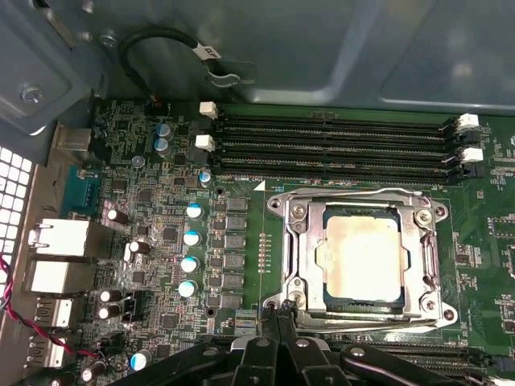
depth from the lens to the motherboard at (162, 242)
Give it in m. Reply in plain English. The range from the camera to the motherboard at (162, 242) is 0.179 meters.
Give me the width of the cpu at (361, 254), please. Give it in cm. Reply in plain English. In reality, the cpu at (361, 254) is 4.4 centimeters wide.
